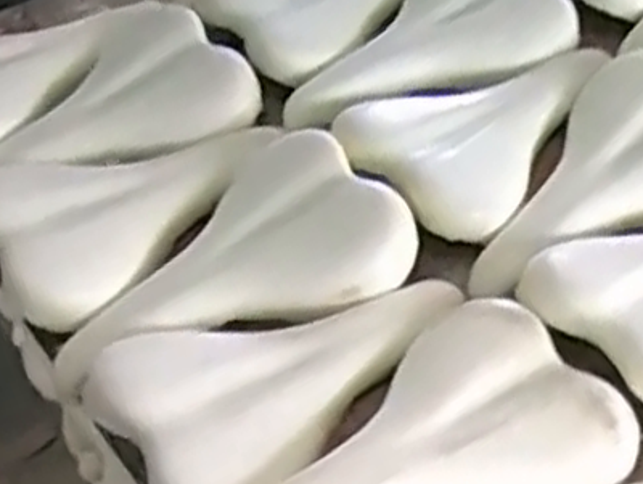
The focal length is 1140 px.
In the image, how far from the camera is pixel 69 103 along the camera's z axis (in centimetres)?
91.4

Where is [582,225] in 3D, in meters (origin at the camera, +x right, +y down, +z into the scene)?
(0.188, -0.012, 0.820)

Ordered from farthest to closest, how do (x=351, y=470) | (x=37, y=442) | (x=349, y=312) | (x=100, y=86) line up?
(x=37, y=442)
(x=100, y=86)
(x=349, y=312)
(x=351, y=470)

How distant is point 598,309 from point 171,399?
0.912 feet

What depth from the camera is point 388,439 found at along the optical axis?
0.681m

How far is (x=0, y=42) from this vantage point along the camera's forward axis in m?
0.987

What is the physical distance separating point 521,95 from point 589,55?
0.085m

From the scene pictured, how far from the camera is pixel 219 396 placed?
0.701m

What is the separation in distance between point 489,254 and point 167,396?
26.1 centimetres

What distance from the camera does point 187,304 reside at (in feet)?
2.505

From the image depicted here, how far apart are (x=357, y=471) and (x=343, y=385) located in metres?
0.082

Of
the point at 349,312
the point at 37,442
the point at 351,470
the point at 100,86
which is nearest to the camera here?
the point at 351,470

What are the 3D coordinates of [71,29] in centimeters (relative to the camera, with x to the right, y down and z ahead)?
(-22.0, -18.6, 99.6)

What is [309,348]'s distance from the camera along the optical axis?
739 mm

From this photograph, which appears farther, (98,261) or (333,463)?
(98,261)

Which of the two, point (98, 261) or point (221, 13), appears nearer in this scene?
point (98, 261)

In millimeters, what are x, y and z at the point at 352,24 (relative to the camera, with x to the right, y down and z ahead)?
(27, -186, 976)

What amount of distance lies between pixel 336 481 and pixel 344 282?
0.525ft

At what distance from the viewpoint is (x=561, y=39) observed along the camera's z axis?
97.8 cm

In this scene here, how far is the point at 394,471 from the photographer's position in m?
0.660

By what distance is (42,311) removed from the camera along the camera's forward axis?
0.775 metres

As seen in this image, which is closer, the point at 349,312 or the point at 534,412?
the point at 534,412

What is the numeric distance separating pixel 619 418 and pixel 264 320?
237mm
